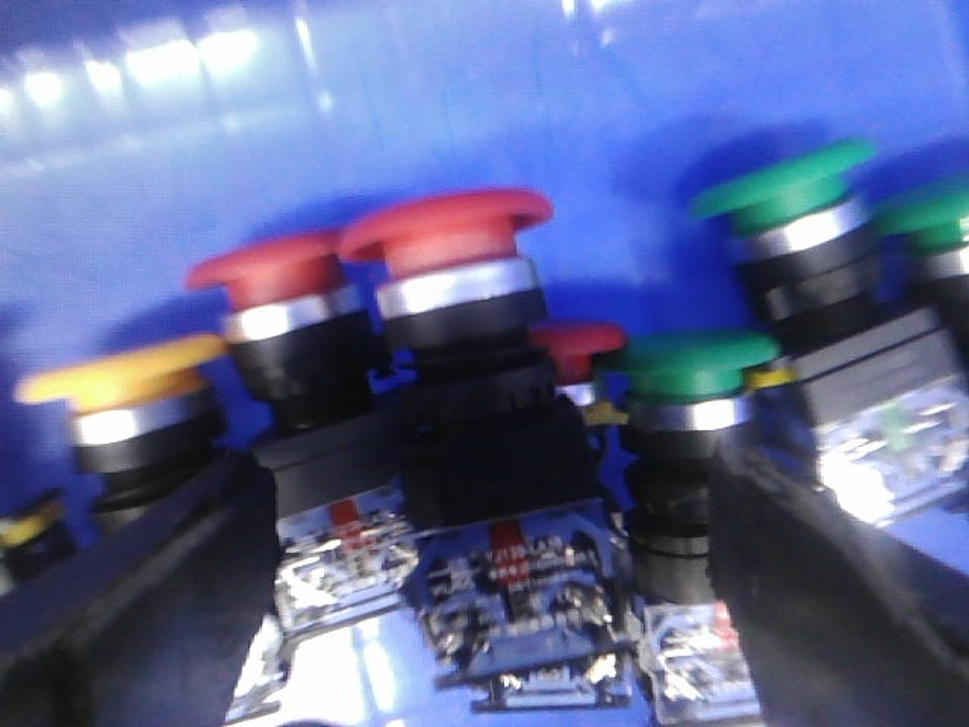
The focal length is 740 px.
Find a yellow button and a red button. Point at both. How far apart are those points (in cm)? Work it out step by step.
Yellow button: at (137, 377), depth ≈ 13.4 cm
Red button: at (432, 234), depth ≈ 12.2 cm
Offset in the image plane ≈ 5.9 cm
Depth offset = 13.4 - 12.2 = 1.2 cm
Total distance = √(offset in the image plane² + depth offset²) = √(5.9² + 1.2²) = 6.0 cm
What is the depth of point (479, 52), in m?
0.171
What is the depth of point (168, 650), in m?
0.082
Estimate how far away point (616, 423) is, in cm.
14.8
